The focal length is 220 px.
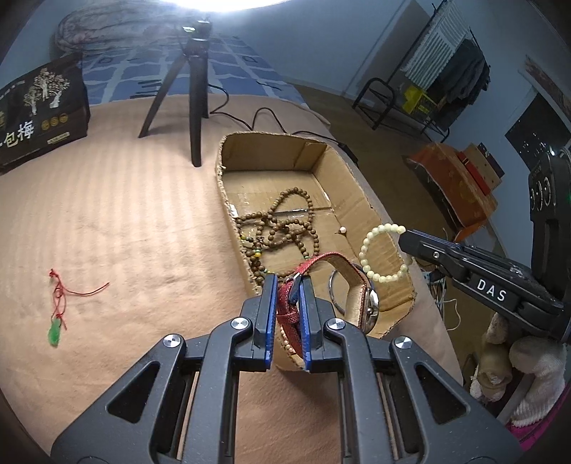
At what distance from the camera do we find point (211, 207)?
0.26 meters

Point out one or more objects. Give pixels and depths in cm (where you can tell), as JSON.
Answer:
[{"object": "red cord", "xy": [57, 323]}, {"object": "wristwatch", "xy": [369, 307]}, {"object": "black printed box", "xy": [39, 114]}, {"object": "metal bangle", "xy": [337, 289]}, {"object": "open cardboard box", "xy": [360, 195], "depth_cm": 28.0}, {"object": "black tripod", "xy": [195, 93], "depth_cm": 23.0}]

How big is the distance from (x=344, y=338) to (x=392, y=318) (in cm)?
17.0

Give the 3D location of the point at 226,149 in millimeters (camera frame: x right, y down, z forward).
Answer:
(-74, -93, 255)

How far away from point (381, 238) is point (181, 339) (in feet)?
0.83

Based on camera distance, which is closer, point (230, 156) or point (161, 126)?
point (230, 156)

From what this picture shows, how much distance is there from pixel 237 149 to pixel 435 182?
151.8cm

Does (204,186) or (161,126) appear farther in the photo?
(161,126)

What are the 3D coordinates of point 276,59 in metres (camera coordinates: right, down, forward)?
(-0.072, -1.243, 1.309)

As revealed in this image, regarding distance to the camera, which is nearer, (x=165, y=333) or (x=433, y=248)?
(x=433, y=248)

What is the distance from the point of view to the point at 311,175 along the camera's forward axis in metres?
0.34

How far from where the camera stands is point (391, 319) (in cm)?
20.2

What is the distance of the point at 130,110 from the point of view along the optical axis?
11.48 inches

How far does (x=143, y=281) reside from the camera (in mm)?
178

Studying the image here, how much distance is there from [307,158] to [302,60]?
5.213ft

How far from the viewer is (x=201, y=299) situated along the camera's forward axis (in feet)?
0.63

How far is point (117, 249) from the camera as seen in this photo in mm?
181

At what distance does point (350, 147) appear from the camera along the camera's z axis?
1.21m
